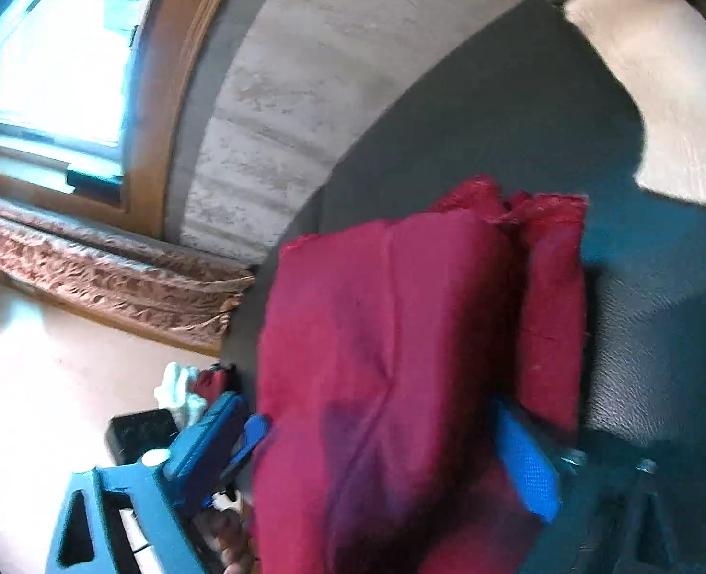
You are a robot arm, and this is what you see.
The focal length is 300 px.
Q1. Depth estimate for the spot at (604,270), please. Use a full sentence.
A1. The distance from the camera to the spot at (604,270) is 10.4cm.

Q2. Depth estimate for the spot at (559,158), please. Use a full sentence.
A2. The distance from the camera to the spot at (559,158) is 14.0cm.

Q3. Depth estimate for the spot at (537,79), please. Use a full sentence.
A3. The distance from the camera to the spot at (537,79) is 16.4cm.

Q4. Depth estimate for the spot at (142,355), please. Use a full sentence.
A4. The distance from the camera to the spot at (142,355) is 158.9cm.

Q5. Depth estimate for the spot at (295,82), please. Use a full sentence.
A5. The distance from the camera to the spot at (295,82) is 39.5cm.

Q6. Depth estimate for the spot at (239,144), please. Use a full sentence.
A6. The distance from the camera to the spot at (239,144) is 50.3cm.

